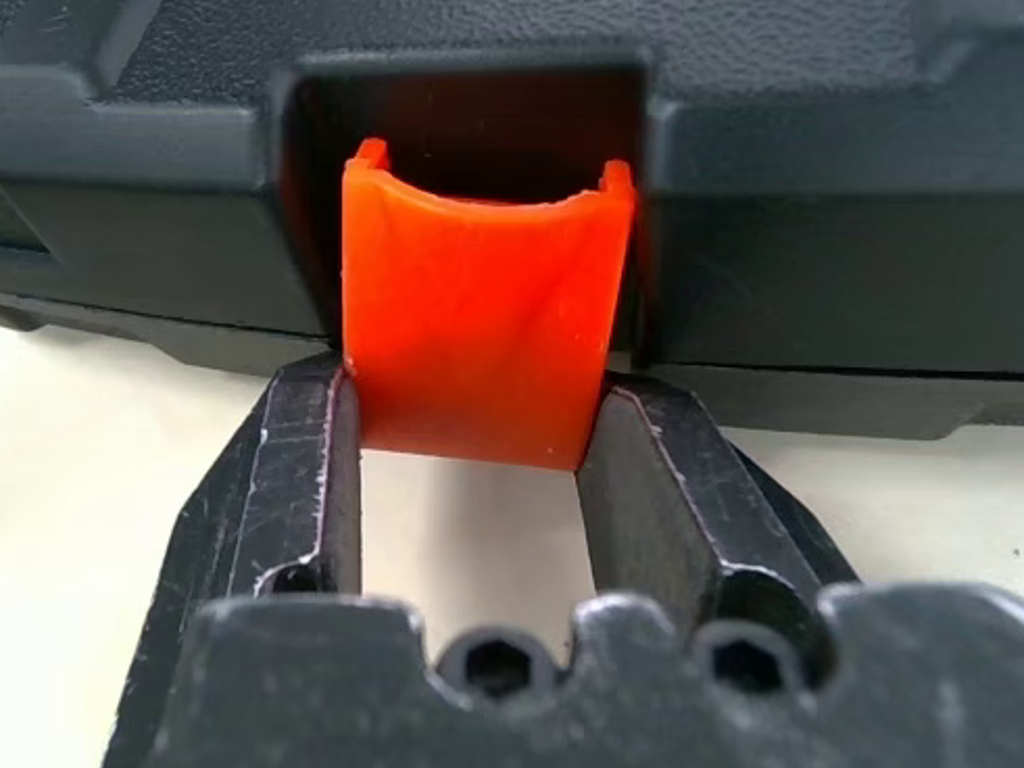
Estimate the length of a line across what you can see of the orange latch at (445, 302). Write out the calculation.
Physical span ≈ 2.8 cm
Edges: (344, 293), (612, 317)
Apparent span = √((612 - 344)² + (317 - 293)²) = 269 px
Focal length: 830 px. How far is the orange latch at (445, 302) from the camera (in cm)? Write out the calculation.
Depth = focal length × physical span / apparent span = 830 × 2.8 / 269 = 8.6 cm
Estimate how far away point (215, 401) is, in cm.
14.0
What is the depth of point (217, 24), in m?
0.09
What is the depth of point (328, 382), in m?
0.09
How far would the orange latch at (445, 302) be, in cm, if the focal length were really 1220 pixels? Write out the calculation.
Depth = focal length × physical span / apparent span = 1220 × 2.8 / 269 = 12.7 cm
